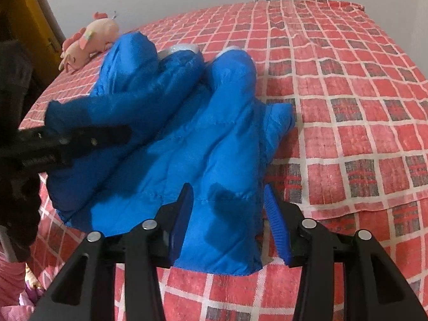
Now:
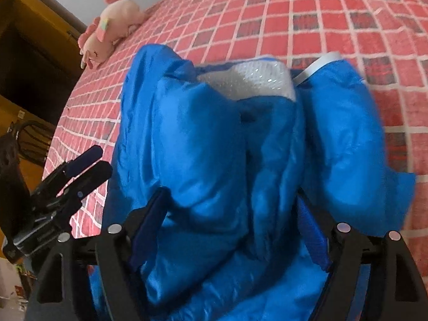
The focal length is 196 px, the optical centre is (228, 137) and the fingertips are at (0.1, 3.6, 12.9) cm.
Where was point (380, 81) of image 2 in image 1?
[279, 74]
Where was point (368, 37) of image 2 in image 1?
[278, 51]
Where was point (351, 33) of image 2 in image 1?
[267, 49]
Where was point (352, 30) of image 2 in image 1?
[268, 48]
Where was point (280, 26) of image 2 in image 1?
[217, 47]
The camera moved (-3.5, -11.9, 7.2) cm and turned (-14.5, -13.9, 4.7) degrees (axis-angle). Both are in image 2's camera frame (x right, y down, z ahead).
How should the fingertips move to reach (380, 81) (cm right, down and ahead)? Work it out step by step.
Same point in image 1: (279, 74)
Lens distortion: too large to triangulate
Depth by eye ~ 16.6 cm
Right of the camera ~ 17.4 cm
Down from the camera ~ -6.4 cm
From the fingertips = (right, down, depth) - fingertips = (17.4, -6.4, 16.6) - (0.1, 3.6, 12.9) = (17.3, -10.0, 3.7) cm
Is that point where the fingertips would close? no
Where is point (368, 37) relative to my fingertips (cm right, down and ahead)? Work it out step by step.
Same point in image 1: (278, 51)
Lens distortion: too large to triangulate
Depth by eye ~ 18.8 cm
Right of the camera ~ 19.0 cm
Down from the camera ~ -13.7 cm
From the fingertips = (right, down, depth) - fingertips = (19.0, -13.7, 18.8) - (0.1, 3.6, 12.9) = (18.9, -17.3, 5.9) cm
Is that point where the fingertips would close? no
